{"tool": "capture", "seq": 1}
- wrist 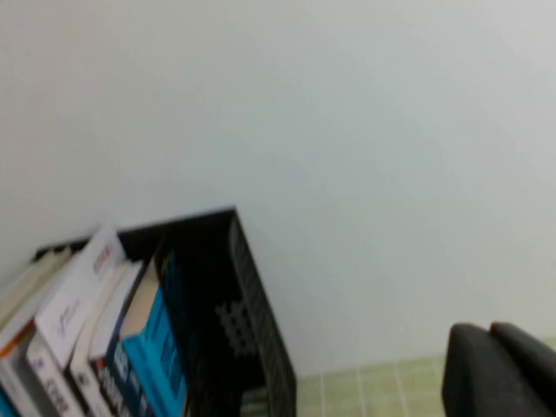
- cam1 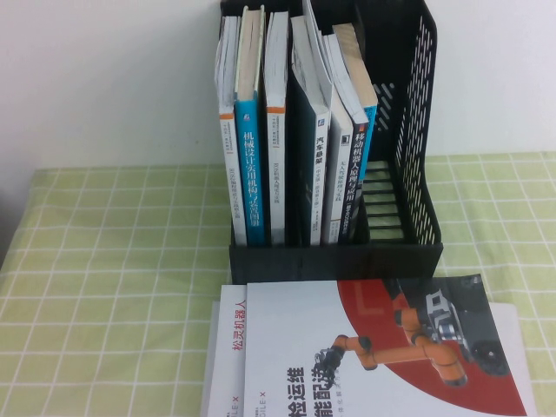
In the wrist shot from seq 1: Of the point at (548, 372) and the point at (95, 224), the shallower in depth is the point at (548, 372).
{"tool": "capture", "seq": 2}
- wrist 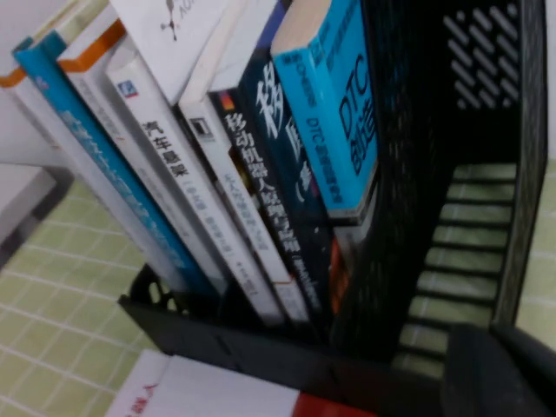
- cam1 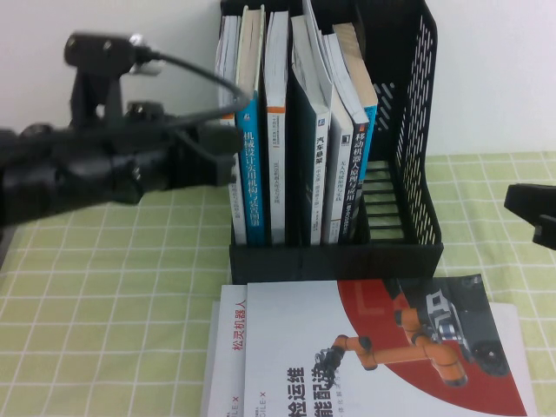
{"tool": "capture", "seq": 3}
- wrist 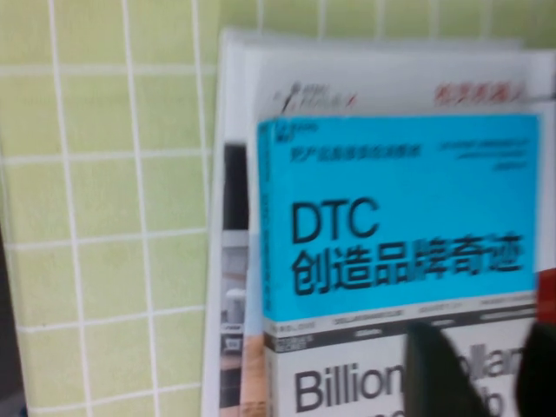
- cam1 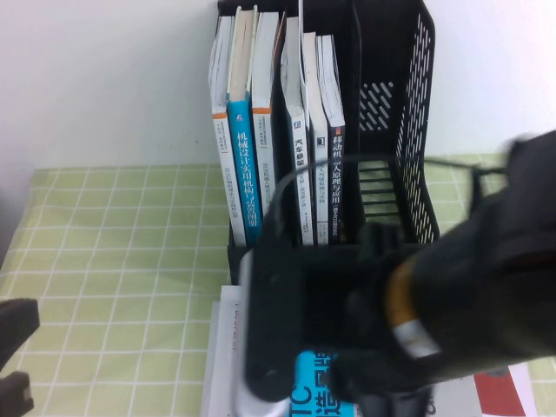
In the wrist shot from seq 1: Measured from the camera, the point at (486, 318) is 24 inches away.
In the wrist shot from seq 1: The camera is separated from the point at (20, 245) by 25 inches.
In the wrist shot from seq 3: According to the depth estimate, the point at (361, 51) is 12 inches from the camera.
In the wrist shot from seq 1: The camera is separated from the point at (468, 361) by 4 inches.
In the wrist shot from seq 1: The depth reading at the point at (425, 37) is 19 inches.
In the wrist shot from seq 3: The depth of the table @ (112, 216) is 12 inches.
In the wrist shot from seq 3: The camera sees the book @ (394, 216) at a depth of 12 inches.
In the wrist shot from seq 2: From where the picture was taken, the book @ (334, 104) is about 11 inches away.
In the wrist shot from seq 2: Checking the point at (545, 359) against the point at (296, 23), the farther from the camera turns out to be the point at (296, 23).
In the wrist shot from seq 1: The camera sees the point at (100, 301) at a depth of 20 inches.
